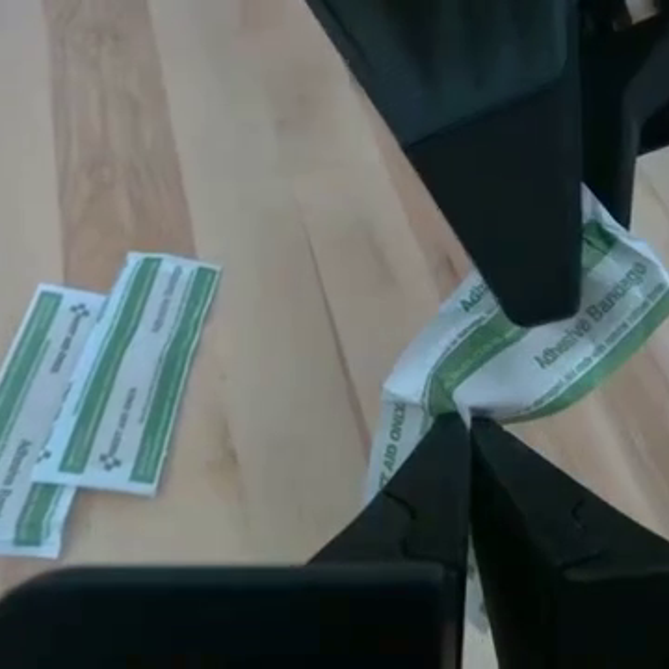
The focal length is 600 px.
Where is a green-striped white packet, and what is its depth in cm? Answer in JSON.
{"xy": [104, 452], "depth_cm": 18.6}
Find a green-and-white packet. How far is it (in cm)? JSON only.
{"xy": [497, 370], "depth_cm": 11.4}
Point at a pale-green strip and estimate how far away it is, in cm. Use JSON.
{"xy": [26, 350], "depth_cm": 19.9}
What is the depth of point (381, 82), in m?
0.099
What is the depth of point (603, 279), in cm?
11.3
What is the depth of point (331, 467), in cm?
19.8
